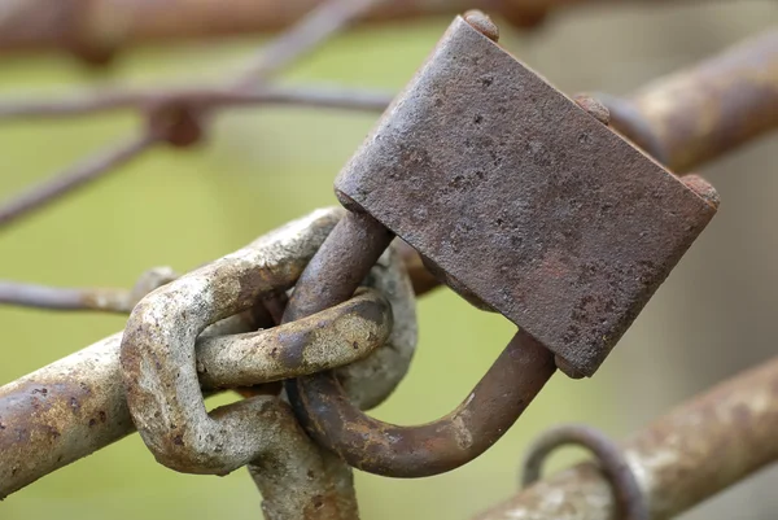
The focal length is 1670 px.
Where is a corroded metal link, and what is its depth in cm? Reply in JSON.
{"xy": [218, 301], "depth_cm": 25.1}
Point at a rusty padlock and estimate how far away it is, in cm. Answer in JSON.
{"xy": [495, 239], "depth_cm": 25.0}
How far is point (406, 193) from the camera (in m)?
0.250
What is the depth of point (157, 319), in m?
0.244
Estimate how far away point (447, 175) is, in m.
0.250
